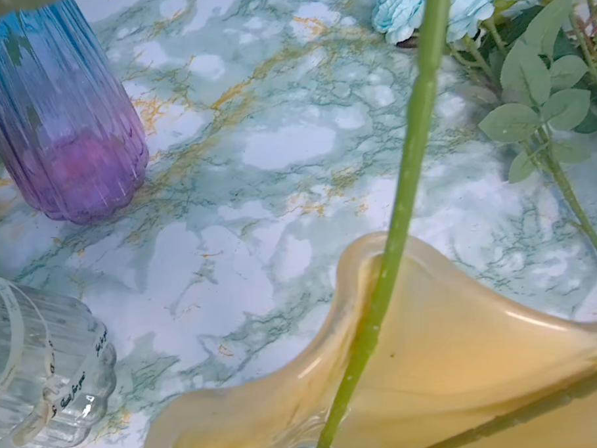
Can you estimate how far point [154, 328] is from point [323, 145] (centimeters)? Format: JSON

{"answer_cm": 20.9}

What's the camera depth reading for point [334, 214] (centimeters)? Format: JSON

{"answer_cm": 38.5}

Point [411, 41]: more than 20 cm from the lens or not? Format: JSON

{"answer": true}

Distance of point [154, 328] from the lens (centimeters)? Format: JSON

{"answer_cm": 31.7}

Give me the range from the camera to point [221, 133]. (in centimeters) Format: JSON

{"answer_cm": 39.3}

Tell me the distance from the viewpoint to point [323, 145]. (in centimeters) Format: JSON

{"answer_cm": 40.9}

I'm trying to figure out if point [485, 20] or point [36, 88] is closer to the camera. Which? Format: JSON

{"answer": "point [36, 88]"}

